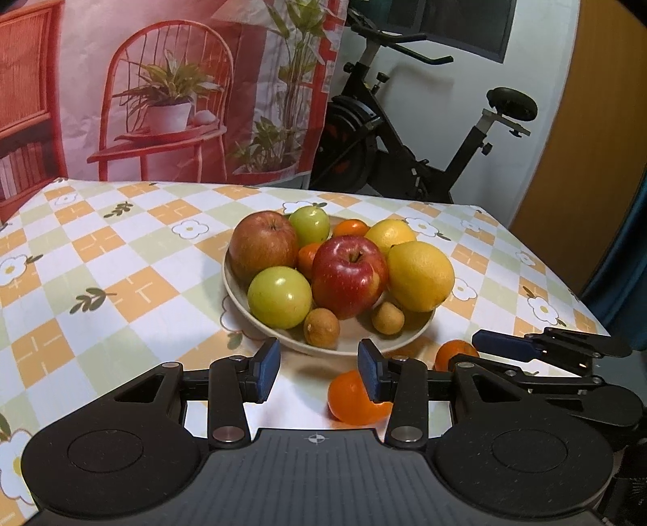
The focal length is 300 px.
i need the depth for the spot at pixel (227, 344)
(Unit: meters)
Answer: 0.217m
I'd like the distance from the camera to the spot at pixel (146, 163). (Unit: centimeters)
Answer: 71.4cm
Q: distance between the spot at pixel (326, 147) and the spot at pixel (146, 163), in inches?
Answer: 34.0in
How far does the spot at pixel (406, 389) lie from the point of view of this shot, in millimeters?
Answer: 84mm
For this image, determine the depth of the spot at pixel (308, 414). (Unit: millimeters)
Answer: 184mm
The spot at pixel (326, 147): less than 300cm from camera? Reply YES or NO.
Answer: YES
